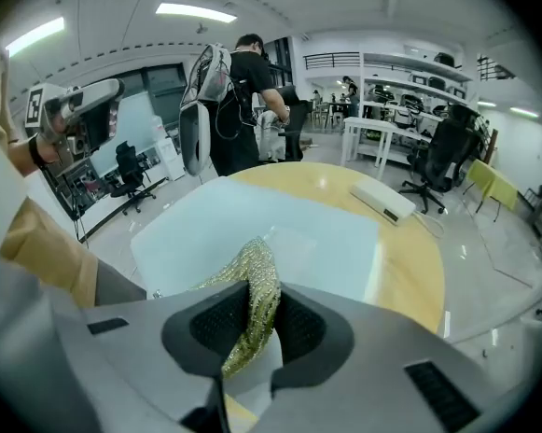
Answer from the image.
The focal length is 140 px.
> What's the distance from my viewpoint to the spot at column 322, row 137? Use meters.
3.15 m
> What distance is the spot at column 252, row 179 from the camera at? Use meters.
0.44 m
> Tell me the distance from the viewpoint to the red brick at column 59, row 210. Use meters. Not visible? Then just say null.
null
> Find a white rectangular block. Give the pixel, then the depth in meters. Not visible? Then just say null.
column 384, row 200, 0.25 m
